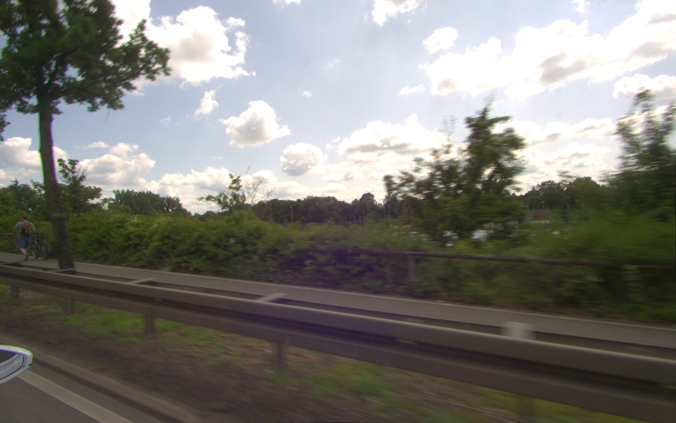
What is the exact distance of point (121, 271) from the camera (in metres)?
9.78

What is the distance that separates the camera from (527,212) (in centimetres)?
830

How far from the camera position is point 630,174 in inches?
270

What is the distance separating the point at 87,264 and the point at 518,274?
12.7 meters

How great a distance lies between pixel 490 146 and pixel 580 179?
2.13 meters

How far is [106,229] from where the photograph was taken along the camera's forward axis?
11972 millimetres

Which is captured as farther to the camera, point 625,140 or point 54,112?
point 625,140

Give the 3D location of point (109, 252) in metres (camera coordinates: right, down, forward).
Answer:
(-7.72, 1.12, 11.67)

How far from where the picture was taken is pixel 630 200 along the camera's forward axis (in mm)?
6894

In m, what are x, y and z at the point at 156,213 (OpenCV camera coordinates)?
(-6.61, -0.16, 12.55)

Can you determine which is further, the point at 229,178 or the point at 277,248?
the point at 229,178

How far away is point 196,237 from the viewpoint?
9670 millimetres

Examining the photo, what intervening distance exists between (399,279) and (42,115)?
7.15 metres

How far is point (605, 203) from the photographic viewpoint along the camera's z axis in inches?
315

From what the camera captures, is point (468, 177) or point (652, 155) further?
point (468, 177)

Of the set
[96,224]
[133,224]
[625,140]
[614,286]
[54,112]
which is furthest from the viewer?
[96,224]

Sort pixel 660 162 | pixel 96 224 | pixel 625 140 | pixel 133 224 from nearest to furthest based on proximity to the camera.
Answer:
pixel 660 162, pixel 625 140, pixel 133 224, pixel 96 224

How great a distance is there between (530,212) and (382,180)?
3.57m

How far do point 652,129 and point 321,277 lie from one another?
25.7ft

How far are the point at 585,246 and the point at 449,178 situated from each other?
364cm

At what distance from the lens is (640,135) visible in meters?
7.74

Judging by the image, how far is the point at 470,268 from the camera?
6.03 m

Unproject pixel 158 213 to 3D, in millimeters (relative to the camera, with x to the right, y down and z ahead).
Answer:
(-6767, -160, 13039)
